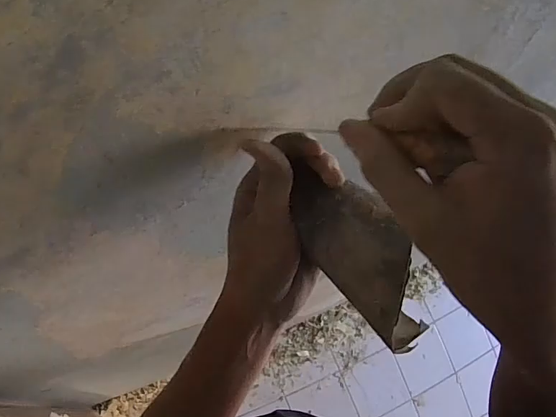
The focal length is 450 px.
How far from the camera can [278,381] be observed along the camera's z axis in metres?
1.42

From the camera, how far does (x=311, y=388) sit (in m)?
1.44

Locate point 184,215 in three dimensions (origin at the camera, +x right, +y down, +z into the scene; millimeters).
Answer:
(-80, 5, 379)

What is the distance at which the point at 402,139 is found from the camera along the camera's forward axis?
19.4 cm

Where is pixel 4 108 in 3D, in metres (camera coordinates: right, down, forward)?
(-0.123, -0.052, 0.176)

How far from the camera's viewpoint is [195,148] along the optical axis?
299mm

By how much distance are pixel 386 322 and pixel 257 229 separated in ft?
0.34

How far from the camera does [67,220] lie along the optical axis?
292 mm

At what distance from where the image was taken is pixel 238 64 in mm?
243

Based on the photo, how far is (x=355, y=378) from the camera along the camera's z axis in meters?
1.46

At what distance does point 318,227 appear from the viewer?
0.938ft

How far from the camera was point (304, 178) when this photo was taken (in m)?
0.30

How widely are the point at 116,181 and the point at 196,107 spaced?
7.7 centimetres

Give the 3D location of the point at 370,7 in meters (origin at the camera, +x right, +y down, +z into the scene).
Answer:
(0.061, -0.123, 0.248)
